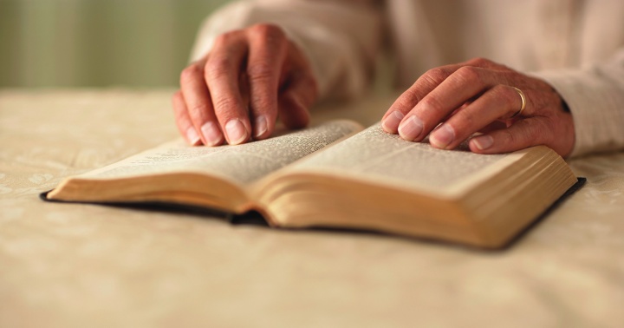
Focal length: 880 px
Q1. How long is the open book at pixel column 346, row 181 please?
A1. 290 mm

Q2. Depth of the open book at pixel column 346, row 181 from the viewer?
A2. 479 mm

